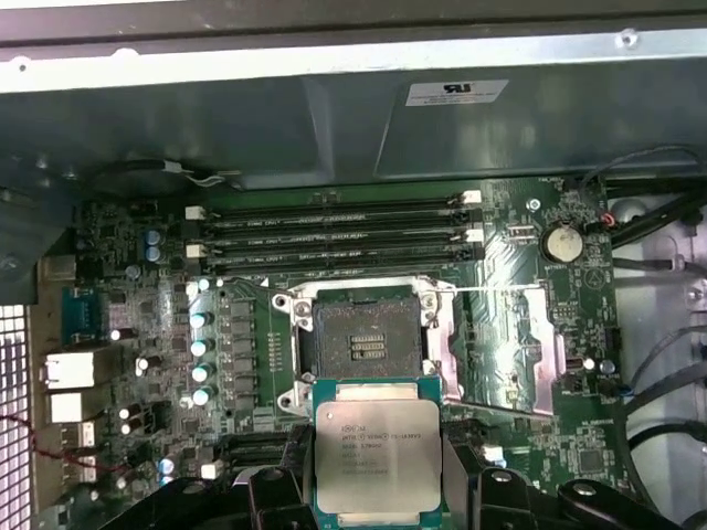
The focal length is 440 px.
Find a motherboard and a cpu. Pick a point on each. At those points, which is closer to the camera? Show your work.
Motherboard: at (504, 277), depth ≈ 24.8 cm
Cpu: at (377, 458), depth ≈ 14.9 cm
Comparison: 14.9 < 24.8
Closer to the camera: cpu
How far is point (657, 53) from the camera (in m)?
0.10
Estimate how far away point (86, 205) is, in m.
0.25
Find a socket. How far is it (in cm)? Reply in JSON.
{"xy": [368, 342], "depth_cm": 24.3}
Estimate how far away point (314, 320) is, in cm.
24.3
